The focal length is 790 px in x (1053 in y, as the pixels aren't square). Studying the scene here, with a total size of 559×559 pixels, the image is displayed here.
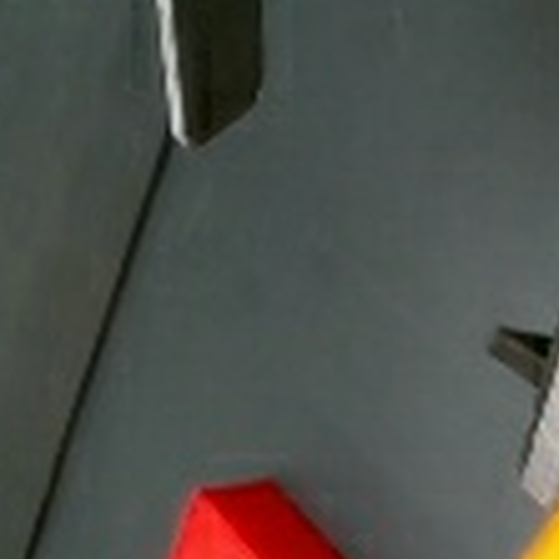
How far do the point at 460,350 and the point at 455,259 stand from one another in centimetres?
2.7

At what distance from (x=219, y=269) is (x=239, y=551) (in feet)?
0.39

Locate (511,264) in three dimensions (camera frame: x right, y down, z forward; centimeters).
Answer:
(8.9, -0.4, 30.3)

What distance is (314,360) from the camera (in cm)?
35.4

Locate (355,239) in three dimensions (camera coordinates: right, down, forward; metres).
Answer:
(0.033, -0.012, 0.345)

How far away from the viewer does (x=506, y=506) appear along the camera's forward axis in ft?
0.97

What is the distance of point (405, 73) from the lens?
0.34m

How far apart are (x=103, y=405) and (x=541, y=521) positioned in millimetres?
244

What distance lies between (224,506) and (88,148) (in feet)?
0.52

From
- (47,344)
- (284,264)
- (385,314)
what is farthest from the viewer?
(47,344)

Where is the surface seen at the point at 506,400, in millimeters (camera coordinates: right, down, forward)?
(88, 35, 300)

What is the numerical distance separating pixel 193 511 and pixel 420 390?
10.1 centimetres

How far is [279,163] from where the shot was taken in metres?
0.37

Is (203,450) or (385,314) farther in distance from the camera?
(203,450)

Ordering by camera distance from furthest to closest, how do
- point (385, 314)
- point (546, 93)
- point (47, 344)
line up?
point (47, 344) > point (385, 314) > point (546, 93)

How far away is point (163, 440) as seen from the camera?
1.329ft

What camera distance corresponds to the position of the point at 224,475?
1.248ft

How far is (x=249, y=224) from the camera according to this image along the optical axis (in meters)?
0.38

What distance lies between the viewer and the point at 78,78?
393 mm

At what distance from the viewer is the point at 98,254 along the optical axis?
1.366ft

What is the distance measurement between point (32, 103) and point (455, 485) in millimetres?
241

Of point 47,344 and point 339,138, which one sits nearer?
point 339,138

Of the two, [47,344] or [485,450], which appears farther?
[47,344]
